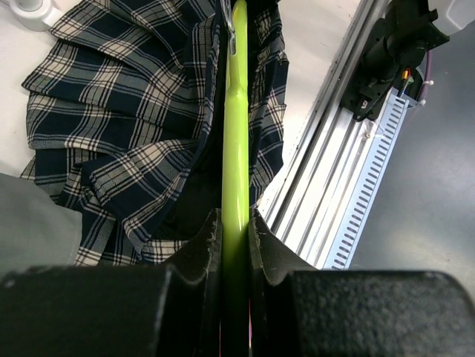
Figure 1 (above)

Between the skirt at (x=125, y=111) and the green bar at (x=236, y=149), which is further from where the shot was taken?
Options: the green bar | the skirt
the skirt
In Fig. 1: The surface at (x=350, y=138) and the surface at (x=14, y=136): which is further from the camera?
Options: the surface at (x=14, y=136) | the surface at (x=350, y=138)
the surface at (x=350, y=138)
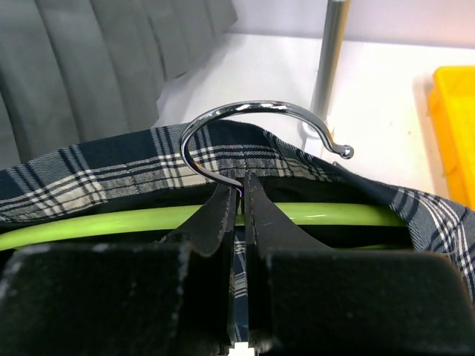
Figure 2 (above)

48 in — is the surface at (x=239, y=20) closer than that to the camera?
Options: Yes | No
Yes
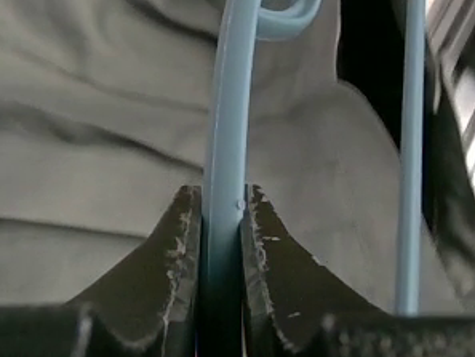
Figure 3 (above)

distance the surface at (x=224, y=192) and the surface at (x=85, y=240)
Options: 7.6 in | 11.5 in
11.5 in
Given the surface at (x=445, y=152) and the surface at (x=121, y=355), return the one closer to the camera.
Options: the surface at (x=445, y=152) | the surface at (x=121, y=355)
the surface at (x=121, y=355)
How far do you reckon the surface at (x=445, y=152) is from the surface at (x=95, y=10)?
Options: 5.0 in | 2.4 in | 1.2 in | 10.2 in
10.2 in
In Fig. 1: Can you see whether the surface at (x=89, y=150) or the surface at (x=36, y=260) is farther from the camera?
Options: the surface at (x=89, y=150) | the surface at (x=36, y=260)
the surface at (x=89, y=150)
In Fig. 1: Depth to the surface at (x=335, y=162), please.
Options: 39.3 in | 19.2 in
19.2 in
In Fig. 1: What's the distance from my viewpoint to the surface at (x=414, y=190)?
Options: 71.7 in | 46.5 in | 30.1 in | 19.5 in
19.5 in
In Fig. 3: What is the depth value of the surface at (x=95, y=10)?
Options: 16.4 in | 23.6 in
16.4 in
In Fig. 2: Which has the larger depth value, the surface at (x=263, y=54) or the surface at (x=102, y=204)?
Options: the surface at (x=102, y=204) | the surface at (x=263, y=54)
the surface at (x=263, y=54)
